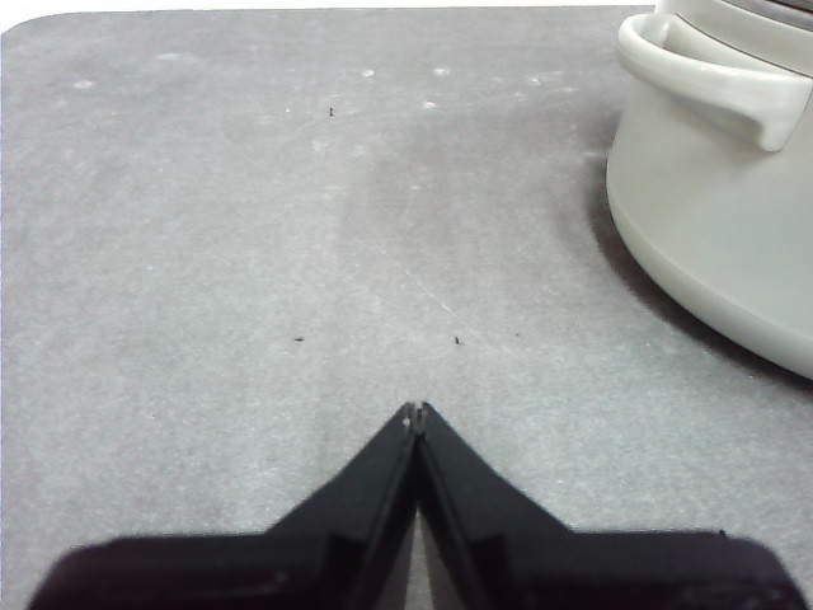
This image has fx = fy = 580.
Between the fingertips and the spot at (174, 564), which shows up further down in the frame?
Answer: the spot at (174, 564)
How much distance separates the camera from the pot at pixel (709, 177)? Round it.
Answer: 22 centimetres
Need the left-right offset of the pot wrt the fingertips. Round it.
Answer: 11 centimetres right
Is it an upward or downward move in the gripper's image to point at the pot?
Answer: up
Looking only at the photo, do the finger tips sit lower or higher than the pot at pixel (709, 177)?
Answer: lower
